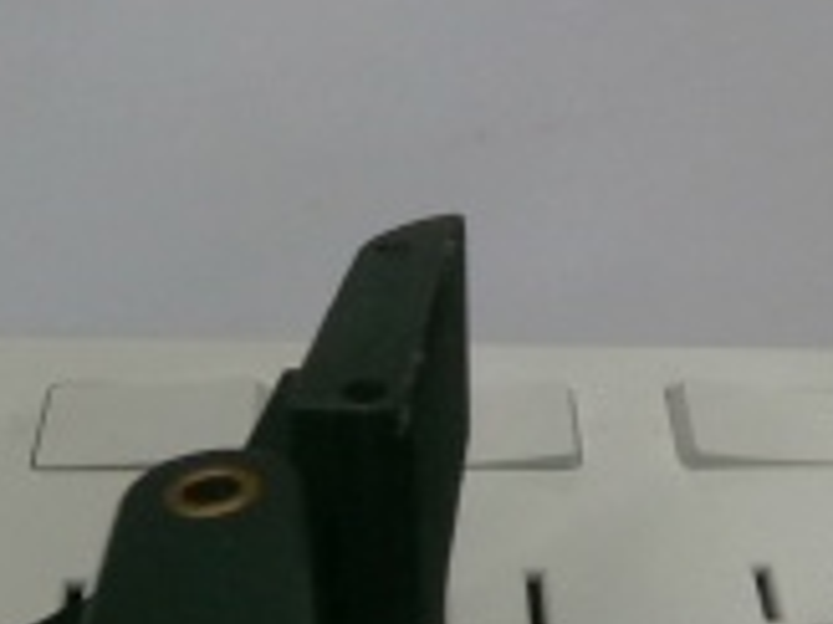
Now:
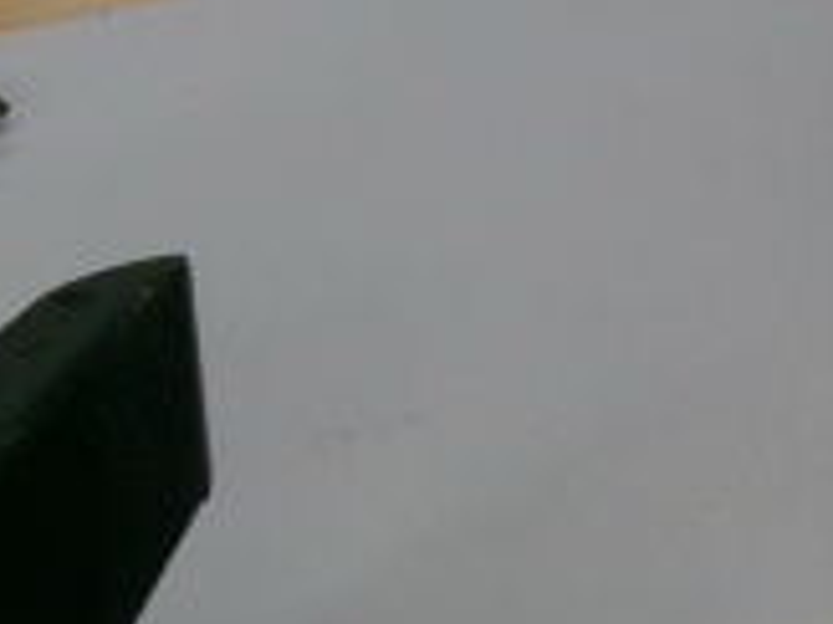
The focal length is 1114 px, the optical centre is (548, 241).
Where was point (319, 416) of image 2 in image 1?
[451, 119]
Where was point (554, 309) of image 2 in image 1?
[675, 44]
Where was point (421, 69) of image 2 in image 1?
out of view
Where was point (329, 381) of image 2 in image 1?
[460, 91]
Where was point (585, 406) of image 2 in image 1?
[706, 127]
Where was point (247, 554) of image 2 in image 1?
hidden
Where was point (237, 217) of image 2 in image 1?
out of view
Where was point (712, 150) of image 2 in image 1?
out of view
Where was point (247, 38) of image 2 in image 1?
out of view
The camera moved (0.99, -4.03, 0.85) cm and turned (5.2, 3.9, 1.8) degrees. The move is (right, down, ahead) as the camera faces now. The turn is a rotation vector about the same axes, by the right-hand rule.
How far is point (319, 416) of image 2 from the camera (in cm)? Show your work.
Match in image 1: (451, 119)
Lens distortion: small
Without the rotation = (451, 119) rotated by (-5.2, -3.9, -1.8) degrees = (373, 224)
Shift in y = 224 - 416 = -192 px
Pixels from centre = 224 - 241 = -17 px
Depth = (focal length · move down - pixels from centre · move ahead) / shift = (1114 · (-4.03) - (-17) · 0.85) / (-192) = (-4489.42 - (-14.45)) / (-192) = -4474.97 / (-192) = 23.3 cm
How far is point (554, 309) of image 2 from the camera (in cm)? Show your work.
Match in image 1: (675, 44)
Lens distortion: small
Without the rotation = (675, 44) rotated by (-5.2, -3.9, -1.8) degrees = (593, 145)
Shift in y = 145 - 309 = -164 px
Pixels from centre = 145 - 241 = -96 px
Depth = (focal length · move down - pixels from centre · move ahead) / shift = (1114 · (-4.03) - (-96) · 0.85) / (-164) = (-4489.42 - (-81.6)) / (-164) = -4407.82 / (-164) = 26.9 cm
